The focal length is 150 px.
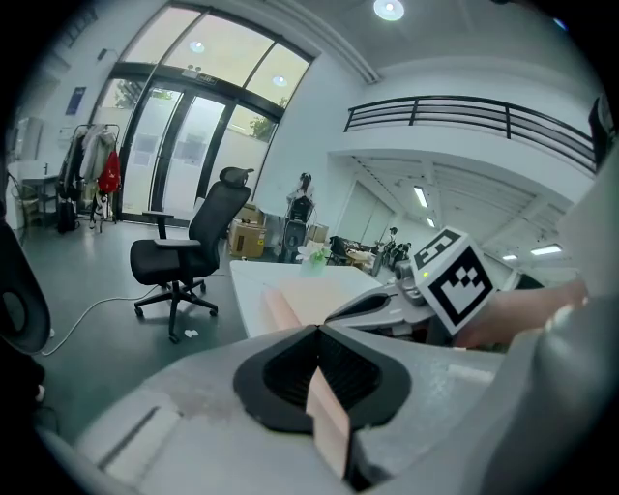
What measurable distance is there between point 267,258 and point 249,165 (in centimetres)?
168.5

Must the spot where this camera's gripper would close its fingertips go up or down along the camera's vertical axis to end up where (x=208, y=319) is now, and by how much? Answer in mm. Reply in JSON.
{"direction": "down", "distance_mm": 484}

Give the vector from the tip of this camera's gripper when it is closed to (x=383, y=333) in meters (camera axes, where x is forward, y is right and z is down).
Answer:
(0.025, 0.067, 0.034)

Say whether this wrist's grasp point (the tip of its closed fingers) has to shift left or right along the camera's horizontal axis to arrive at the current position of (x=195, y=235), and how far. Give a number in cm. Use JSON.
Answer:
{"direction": "left", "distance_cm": 87.7}

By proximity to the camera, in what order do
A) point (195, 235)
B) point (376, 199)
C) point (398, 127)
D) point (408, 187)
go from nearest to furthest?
point (195, 235)
point (398, 127)
point (408, 187)
point (376, 199)

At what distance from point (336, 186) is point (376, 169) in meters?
1.118

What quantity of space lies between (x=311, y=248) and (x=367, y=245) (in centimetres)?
492.1

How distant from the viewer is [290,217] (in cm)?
194.4

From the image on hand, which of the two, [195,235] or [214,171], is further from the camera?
[214,171]

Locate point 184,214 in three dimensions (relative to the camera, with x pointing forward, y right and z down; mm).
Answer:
(1954, -2163, -621)

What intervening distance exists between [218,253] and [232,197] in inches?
15.40

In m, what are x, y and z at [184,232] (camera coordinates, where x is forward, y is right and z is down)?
(1.868, -2.037, -0.293)

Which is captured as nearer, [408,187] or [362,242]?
[408,187]

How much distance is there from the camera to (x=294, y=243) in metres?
2.107

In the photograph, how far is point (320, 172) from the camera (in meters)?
2.791

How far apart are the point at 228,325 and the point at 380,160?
3.563 meters

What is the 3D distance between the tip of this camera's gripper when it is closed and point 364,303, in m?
0.095

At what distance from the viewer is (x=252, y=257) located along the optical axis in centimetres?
205.0

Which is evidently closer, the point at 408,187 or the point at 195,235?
the point at 195,235

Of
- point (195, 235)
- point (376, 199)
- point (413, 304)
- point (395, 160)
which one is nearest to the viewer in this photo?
point (413, 304)

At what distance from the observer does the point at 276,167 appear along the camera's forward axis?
231.9 centimetres

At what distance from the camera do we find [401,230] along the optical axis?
4.772 m

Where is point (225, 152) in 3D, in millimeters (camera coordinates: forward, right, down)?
(1932, -1435, -1636)

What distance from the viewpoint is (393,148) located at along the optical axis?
1746 mm

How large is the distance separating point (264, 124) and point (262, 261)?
7.879 feet

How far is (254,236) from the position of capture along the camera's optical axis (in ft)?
6.391

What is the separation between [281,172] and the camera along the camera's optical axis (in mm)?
2408
